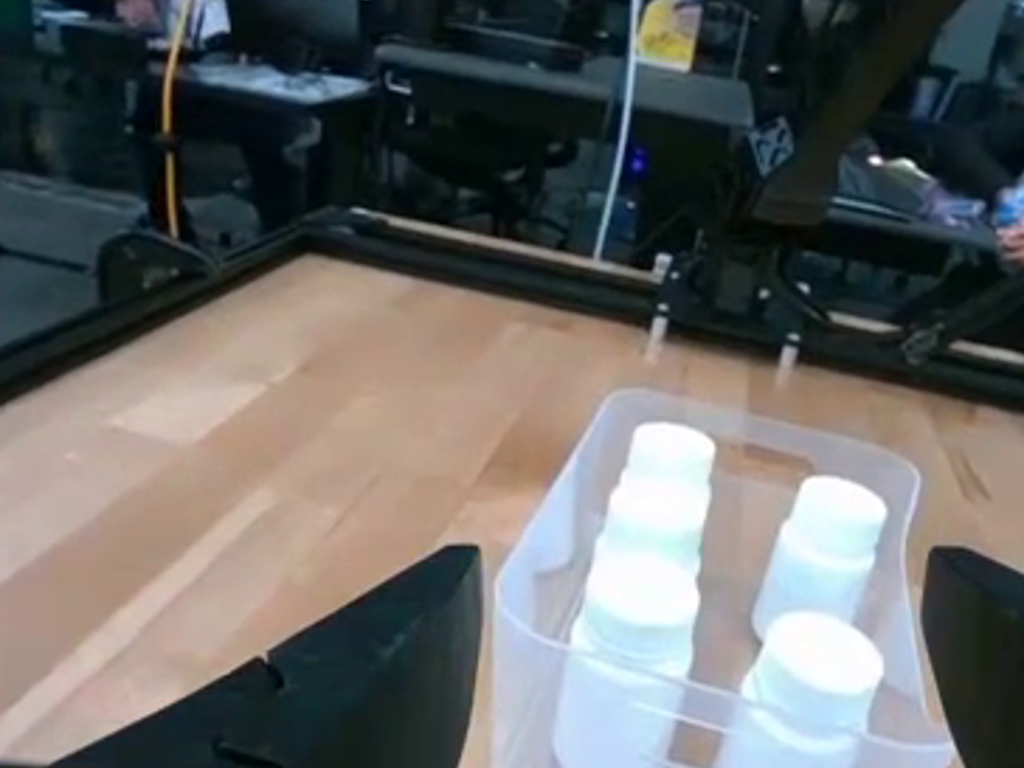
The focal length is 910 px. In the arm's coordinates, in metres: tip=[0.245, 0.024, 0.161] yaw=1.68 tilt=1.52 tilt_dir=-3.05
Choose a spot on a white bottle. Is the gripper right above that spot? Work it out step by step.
White bottle: pixel (789, 755)
Going straight down, the gripper lands: below the picture
Gap right in the picture ~ 0.064 m
Gap up in the picture ~ 0.099 m
Picture right, in the arm's axes = (cos(yaw), sin(yaw)) = (cos(1.68), sin(1.68)) = (-0.109, 0.994)
Picture up, in the arm's axes = (-sin(yaw), cos(yaw)) = (-0.994, -0.109)
Move = gap right * picture right + gap up * picture up = 0.064 * (-0.109, 0.994) + 0.099 * (-0.994, -0.109) = (-0.105, 0.053) m
New position = tip + move = (0.245, 0.024) + (-0.105, 0.053) = (0.140, 0.077) m
Distance to move = sqrt((-0.105)**2 + 0.053**2) = 0.118 m
Lined up (within 0.02 m)? 0.118 >= 0.02, so no
